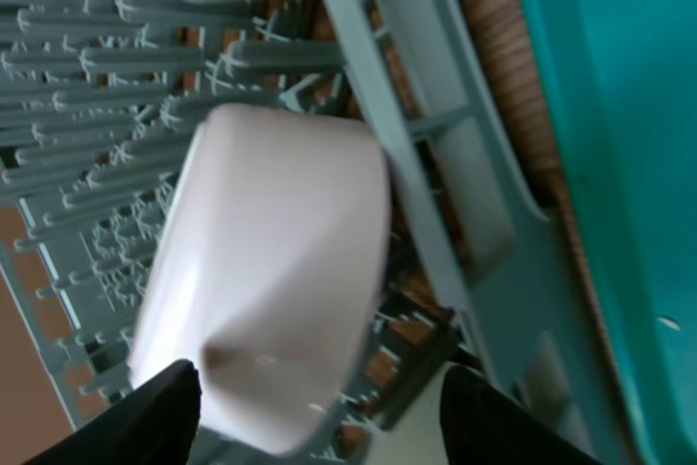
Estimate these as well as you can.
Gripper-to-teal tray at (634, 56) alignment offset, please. 118 mm to the right, 64 mm up
